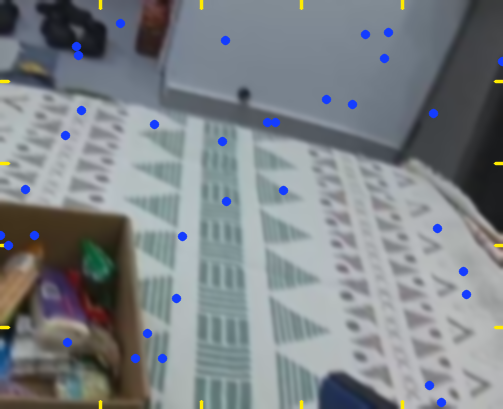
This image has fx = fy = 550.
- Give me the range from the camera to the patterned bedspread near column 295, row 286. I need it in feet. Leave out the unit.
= 2.1
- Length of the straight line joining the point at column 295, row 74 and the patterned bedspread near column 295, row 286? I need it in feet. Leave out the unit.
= 4.5
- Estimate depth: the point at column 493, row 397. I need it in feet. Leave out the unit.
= 1.9
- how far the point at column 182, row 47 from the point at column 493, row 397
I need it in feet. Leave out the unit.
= 5.1
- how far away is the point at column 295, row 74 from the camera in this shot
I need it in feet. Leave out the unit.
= 6.2
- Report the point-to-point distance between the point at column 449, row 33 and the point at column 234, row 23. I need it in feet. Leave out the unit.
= 2.5
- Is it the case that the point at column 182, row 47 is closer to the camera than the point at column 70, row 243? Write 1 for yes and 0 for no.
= 0
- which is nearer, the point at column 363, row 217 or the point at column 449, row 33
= point at column 363, row 217
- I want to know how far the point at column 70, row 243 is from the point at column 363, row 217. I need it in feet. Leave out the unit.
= 1.5
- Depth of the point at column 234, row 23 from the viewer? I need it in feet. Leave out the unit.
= 5.8
